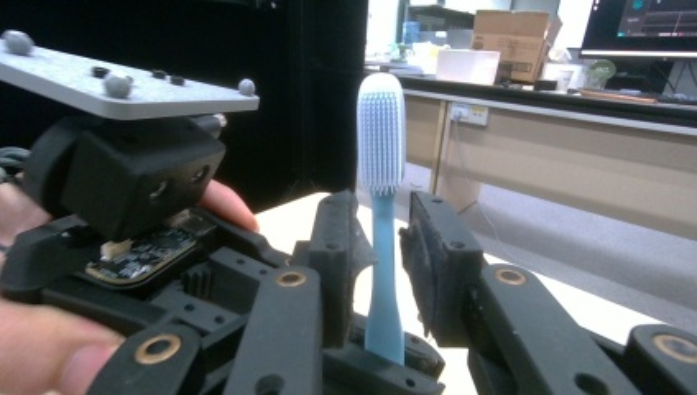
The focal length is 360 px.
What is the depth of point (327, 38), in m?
1.304
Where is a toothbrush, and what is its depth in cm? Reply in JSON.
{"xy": [380, 96], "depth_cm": 8.6}
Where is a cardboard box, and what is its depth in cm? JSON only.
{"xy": [516, 33], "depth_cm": 166.0}
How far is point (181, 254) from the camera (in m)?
0.129
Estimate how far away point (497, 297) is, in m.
0.064
